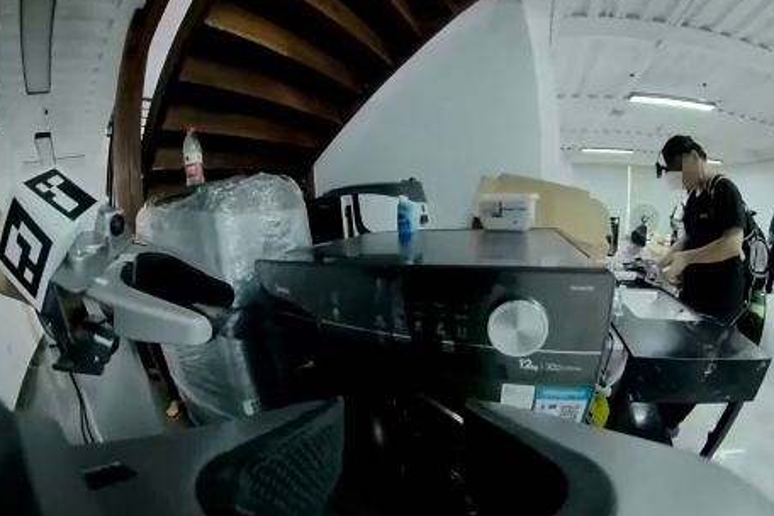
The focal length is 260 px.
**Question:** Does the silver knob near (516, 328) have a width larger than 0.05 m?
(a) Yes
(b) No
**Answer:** a

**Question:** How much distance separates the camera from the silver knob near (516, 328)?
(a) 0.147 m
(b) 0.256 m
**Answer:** b

